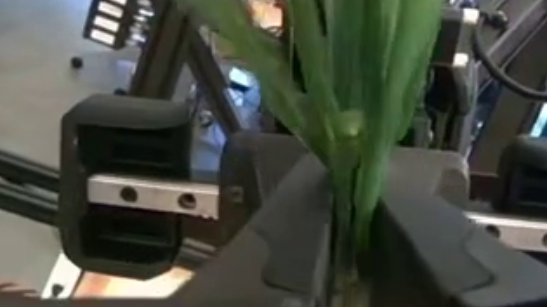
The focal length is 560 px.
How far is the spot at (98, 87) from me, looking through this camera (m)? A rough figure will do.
2.9 meters.

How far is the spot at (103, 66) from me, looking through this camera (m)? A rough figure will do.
3.1 meters.

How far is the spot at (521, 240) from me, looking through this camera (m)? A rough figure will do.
0.2 meters.

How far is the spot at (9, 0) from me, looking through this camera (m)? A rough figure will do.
3.6 meters.

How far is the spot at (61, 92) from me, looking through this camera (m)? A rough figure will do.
2.7 meters.

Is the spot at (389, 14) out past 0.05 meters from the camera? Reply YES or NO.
YES.

